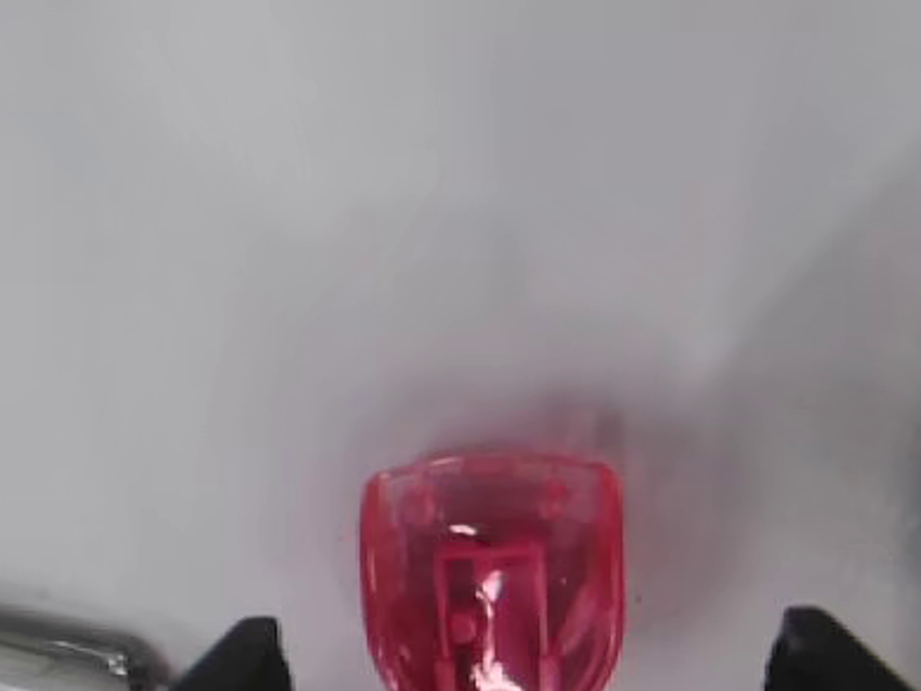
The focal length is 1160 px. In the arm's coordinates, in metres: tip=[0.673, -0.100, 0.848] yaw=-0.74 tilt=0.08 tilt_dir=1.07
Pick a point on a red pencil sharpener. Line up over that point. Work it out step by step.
Red pencil sharpener: at (488, 552)
Spot straight below the gripper: (521, 493)
Error right in the image ≈ -0.004 m
Error up in the image ≈ -0.008 m
Image right, in the arm's axes = (cos(yaw), sin(yaw)) = (cos(-0.74), sin(-0.74)) = (0.738, -0.674)
Image up, in the arm's axes = (-sin(yaw), cos(yaw)) = (0.674, 0.738)
Move = error right · image right + error up · image up = -0.004 · (0.738, -0.674) + (-0.008) · (0.674, 0.738) = (-0.008, -0.003) m
New position = tip + move = (0.673, -0.100) + (-0.008, -0.003) = (0.665, -0.103) m
Length of the move = √((-0.008)² + (-0.003)²) = 0.009 m
Lined up already (within 0.02 m)? 0.009 < 0.02, so yes
